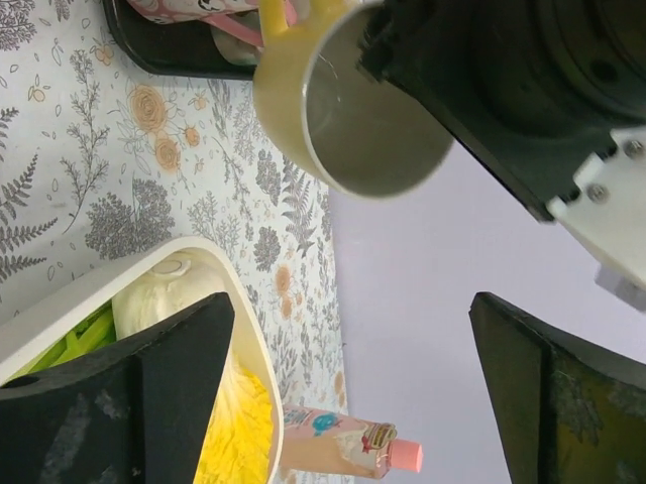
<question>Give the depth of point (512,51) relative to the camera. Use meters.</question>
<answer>0.110 m</answer>
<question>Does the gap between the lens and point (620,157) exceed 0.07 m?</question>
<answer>yes</answer>
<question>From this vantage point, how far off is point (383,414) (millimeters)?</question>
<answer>814 mm</answer>
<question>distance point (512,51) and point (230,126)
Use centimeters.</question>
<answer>41.4 cm</answer>
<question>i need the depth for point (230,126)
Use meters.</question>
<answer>0.488 m</answer>
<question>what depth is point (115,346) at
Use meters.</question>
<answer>0.099 m</answer>
